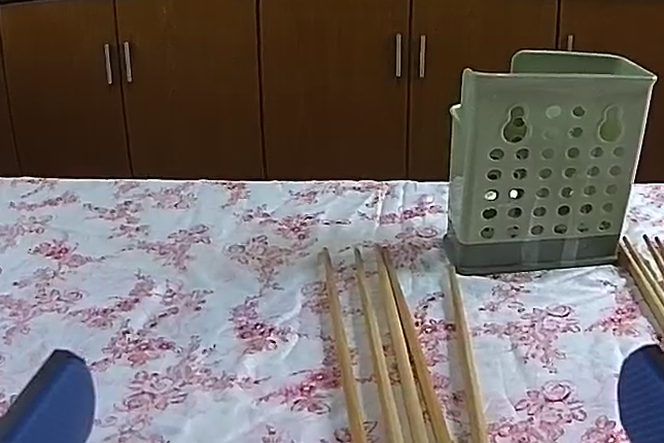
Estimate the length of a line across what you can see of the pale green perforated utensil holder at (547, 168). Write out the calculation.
Real size ≈ 15.6 cm
Edge pixels: (542, 268), (557, 53)
Size in pixels = √((557 − 542)² + (268 − 53)²) = 216 px
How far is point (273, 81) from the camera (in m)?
1.597
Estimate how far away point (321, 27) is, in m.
1.543
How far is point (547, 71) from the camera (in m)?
0.444
